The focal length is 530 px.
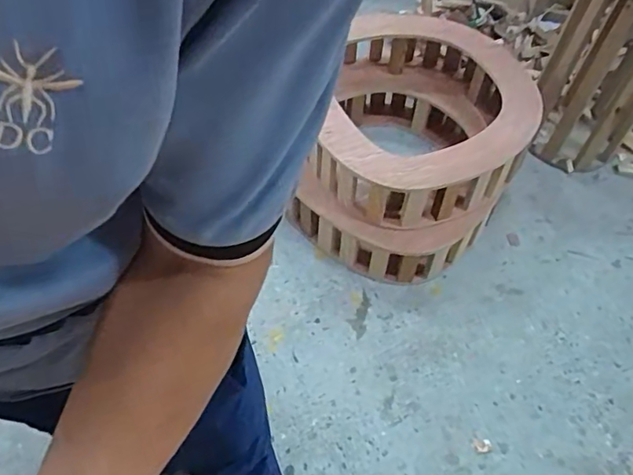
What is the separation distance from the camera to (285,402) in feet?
3.92

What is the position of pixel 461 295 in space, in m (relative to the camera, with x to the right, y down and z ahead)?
(0.376, 0.151, 1.360)

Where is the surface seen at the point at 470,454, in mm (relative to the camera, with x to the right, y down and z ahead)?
(336, 473, 1138)

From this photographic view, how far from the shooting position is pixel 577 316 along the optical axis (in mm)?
1342

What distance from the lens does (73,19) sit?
15.6cm

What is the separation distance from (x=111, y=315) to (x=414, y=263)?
1.10m

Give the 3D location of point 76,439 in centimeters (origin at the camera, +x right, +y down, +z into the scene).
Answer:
(-12.3, 10.4, 28.0)

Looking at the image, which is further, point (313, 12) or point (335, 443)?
point (335, 443)

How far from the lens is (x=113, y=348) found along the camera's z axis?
290 mm

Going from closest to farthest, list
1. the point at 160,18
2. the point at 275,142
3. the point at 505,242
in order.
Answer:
the point at 160,18, the point at 275,142, the point at 505,242

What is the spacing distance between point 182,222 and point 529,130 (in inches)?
47.61

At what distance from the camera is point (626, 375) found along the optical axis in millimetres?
1254

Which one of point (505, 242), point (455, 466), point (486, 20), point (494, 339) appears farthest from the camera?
point (486, 20)

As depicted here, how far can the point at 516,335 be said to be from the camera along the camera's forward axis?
1303 mm

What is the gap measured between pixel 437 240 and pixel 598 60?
76.3 centimetres

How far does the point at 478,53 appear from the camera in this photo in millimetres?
1607

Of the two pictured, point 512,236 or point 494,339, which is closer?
point 494,339

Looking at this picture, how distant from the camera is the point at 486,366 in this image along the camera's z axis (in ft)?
4.10

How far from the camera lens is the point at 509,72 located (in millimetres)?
1488

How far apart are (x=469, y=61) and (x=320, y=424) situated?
1152mm

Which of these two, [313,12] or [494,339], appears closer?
[313,12]

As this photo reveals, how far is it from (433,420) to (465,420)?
7.4cm

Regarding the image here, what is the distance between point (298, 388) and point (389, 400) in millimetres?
209
